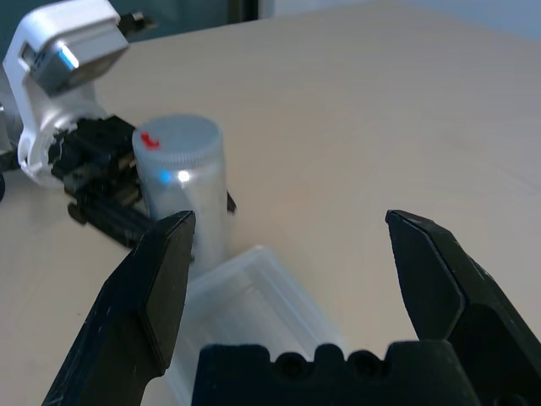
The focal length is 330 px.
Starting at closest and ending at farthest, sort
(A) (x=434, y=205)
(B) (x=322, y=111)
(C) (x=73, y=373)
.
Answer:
(C) (x=73, y=373)
(A) (x=434, y=205)
(B) (x=322, y=111)

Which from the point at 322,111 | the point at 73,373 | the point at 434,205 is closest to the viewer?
the point at 73,373

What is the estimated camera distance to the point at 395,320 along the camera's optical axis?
242mm

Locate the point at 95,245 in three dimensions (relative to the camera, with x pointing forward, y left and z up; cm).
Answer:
(28.0, 14.5, -3.6)

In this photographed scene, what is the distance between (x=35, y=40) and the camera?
0.627 ft

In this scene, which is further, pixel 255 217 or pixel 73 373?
pixel 255 217

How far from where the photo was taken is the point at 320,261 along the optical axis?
0.28 metres

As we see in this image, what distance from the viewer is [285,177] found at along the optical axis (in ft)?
1.17

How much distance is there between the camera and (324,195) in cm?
33.8

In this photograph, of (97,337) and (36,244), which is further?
(36,244)

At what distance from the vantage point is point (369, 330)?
0.23 m

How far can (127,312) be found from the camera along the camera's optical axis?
74 millimetres

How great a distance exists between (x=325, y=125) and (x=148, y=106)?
0.796ft

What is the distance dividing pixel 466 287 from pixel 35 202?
14.10 inches

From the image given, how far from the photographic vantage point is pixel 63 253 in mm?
273

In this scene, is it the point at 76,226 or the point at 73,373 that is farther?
the point at 76,226

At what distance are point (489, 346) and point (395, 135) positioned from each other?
385 millimetres

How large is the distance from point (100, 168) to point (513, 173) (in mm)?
418

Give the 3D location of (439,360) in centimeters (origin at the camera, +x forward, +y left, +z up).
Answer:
(6.0, -3.2, -2.9)

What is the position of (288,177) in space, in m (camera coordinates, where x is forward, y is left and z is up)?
(0.358, -0.024, 0.027)

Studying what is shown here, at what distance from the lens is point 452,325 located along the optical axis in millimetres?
81

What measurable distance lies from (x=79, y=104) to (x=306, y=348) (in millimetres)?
245
